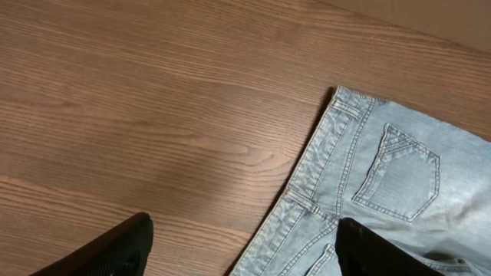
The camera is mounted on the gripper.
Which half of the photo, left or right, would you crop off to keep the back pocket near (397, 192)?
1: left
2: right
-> 1
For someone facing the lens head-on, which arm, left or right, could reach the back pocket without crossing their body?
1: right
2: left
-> 2
